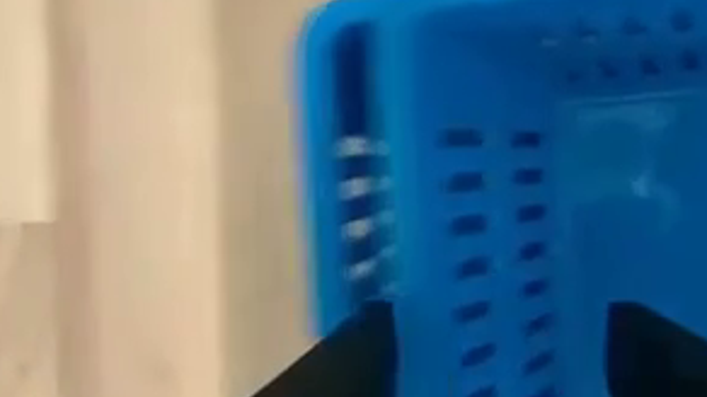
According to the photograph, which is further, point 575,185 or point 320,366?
point 575,185

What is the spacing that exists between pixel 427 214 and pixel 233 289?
220 mm

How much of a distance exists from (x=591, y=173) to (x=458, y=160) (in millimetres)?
55

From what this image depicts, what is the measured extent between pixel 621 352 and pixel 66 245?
28.2 cm

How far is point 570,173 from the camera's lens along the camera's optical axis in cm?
17.5

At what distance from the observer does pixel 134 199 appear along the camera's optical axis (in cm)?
33.3

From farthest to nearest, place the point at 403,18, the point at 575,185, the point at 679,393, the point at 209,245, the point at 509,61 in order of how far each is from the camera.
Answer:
the point at 209,245 → the point at 575,185 → the point at 509,61 → the point at 403,18 → the point at 679,393

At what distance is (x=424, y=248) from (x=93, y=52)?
248mm

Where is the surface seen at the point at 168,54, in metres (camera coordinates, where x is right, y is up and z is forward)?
(-0.074, 0.059, 0.330)

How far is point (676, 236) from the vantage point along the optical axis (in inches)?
6.75

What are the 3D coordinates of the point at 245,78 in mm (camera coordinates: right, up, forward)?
(-43, 49, 329)

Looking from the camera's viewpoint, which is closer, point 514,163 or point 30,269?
point 514,163

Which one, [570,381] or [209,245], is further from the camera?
[209,245]

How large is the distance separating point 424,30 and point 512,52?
28 mm

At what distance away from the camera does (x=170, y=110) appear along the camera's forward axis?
33.1 centimetres

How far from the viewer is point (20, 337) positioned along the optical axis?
0.337 m

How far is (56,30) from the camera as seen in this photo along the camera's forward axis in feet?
1.090

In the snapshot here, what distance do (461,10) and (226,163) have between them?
22.2 cm

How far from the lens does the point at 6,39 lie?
0.333 metres

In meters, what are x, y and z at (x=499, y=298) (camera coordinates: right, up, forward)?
(0.028, -0.019, 0.146)

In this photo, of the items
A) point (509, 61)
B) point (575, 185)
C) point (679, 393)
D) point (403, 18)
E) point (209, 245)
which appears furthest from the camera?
point (209, 245)

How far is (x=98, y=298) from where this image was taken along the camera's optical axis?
335 mm

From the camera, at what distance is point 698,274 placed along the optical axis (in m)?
0.170
